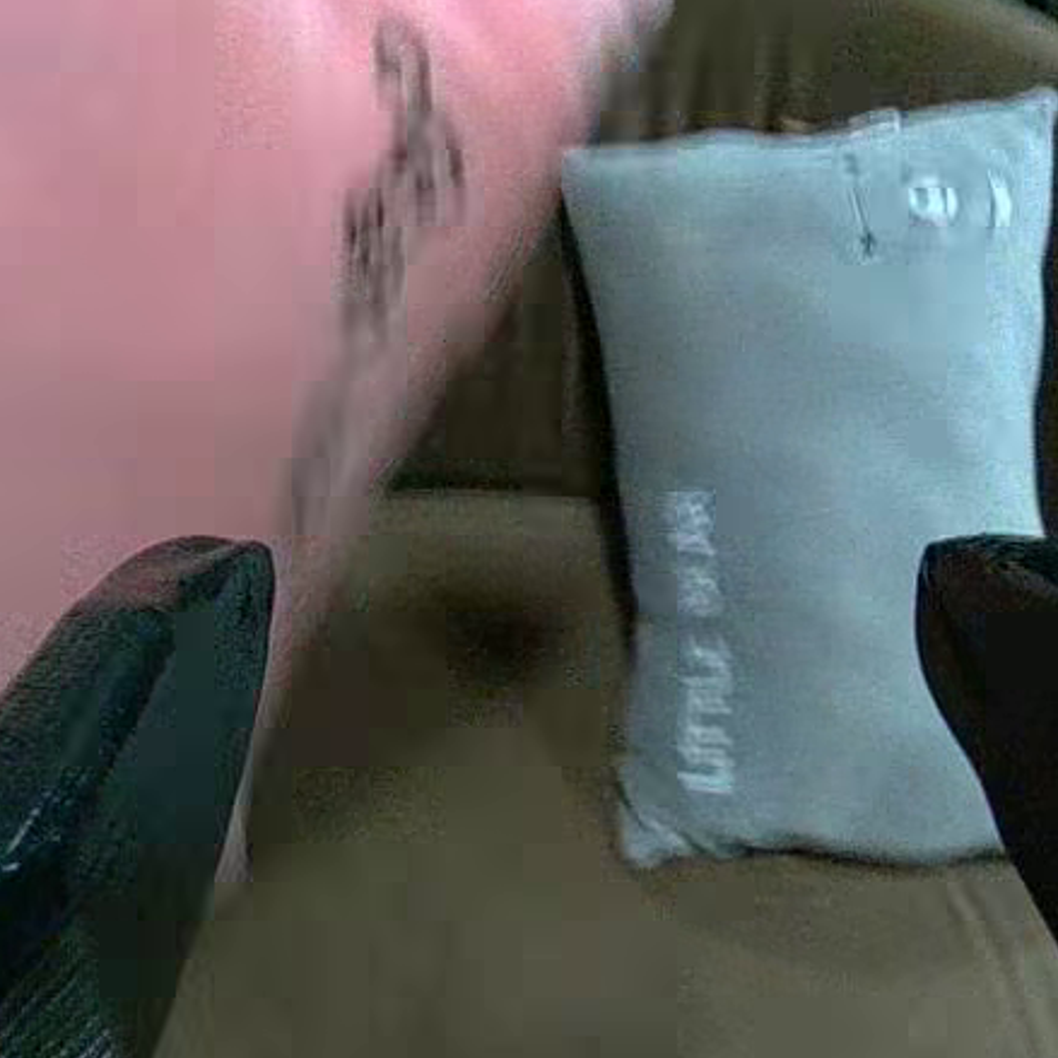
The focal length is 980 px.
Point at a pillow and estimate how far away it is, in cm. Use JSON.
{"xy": [820, 302], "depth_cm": 52.4}
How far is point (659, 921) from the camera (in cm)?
48.1
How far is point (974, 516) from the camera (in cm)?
48.2
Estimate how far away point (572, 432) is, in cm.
69.0
